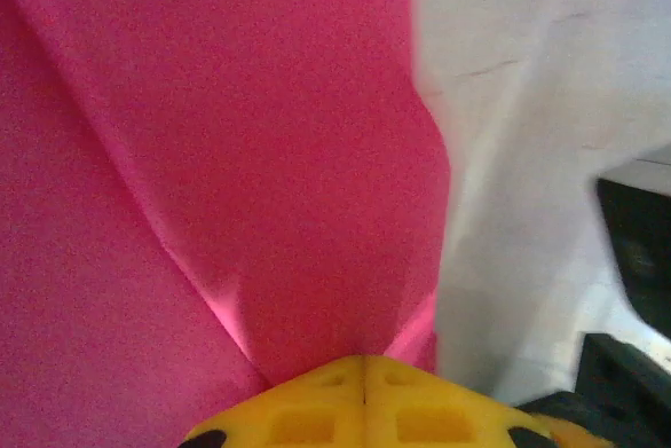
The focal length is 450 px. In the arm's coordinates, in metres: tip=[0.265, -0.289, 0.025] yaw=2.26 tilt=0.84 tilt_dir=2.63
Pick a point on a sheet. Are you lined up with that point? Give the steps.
Sheet: pixel (229, 141)
Going straight down, the gripper lands at: (352, 375)
Offset right in the image ≈ -0.027 m
Offset up in the image ≈ 0.049 m
Image right, in the arm's axes = (cos(yaw), sin(yaw)) = (cos(2.26), sin(2.26)) = (-0.636, 0.772)
Image up, in the arm's axes = (-sin(yaw), cos(yaw)) = (-0.772, -0.636)
Move = offset right × image right + offset up × image up = -0.027 × (-0.636, 0.772) + 0.049 × (-0.772, -0.636) = (-0.021, -0.052) m
New position = tip + move = (0.265, -0.289) + (-0.021, -0.052) = (0.244, -0.341) m
Distance to move = √((-0.021)² + (-0.052)²) = 0.056 m
Lined up (within 0.02 m)? 0.056 ≥ 0.02, so no
